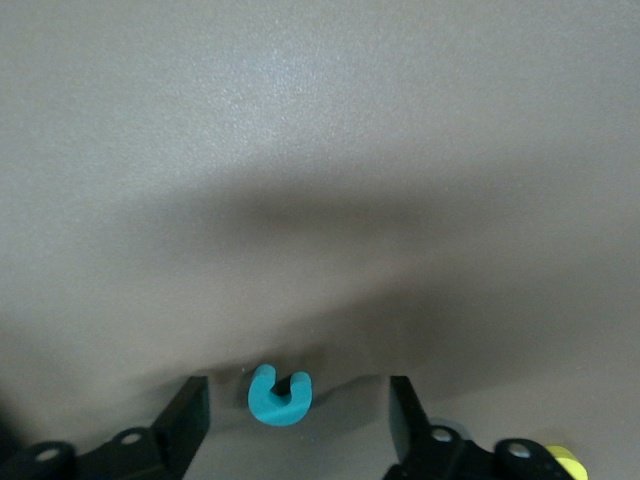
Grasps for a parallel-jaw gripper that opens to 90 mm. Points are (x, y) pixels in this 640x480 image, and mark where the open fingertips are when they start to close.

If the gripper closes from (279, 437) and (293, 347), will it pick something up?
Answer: Yes

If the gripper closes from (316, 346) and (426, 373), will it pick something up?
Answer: No

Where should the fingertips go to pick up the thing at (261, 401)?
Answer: [[193, 393], [365, 393]]

